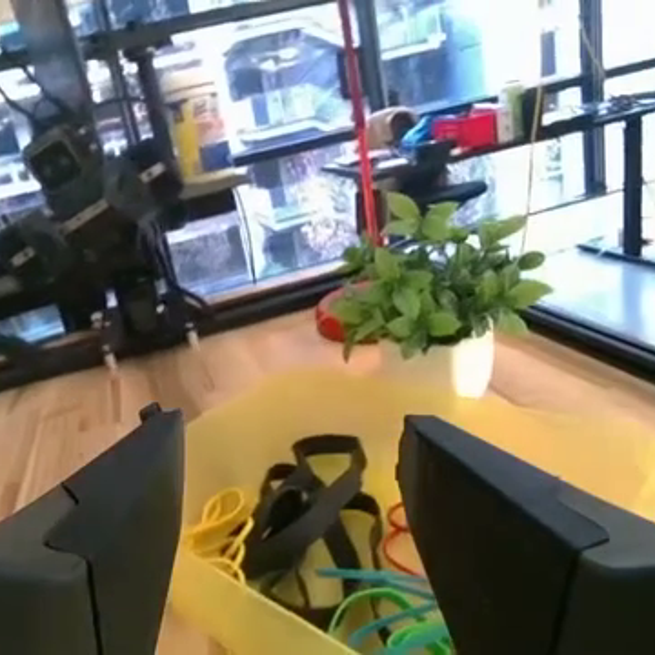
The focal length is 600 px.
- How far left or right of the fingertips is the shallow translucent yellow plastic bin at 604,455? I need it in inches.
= right: 7.3
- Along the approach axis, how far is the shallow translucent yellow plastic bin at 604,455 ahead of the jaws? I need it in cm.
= 17.9
